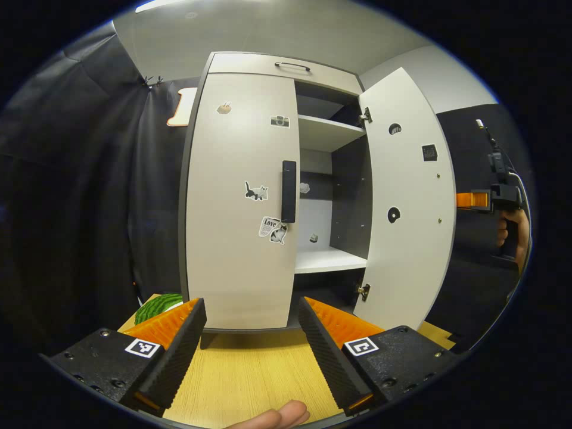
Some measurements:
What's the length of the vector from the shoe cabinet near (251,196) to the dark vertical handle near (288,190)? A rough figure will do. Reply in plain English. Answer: The distance from the shoe cabinet near (251,196) to the dark vertical handle near (288,190) is 8 centimetres.
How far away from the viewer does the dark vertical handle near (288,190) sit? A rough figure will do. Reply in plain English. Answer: Measured from the camera, the dark vertical handle near (288,190) is 39 centimetres away.
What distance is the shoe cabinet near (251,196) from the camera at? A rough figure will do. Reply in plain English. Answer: Measured from the camera, the shoe cabinet near (251,196) is 40 centimetres away.
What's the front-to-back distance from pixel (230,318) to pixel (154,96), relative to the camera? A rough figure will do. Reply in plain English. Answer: With pixel (230,318) set to zero depth, pixel (154,96) sits at 24 centimetres.
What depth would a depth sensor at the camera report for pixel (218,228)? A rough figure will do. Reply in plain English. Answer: From the look of it, pixel (218,228) is 39 centimetres from the camera.
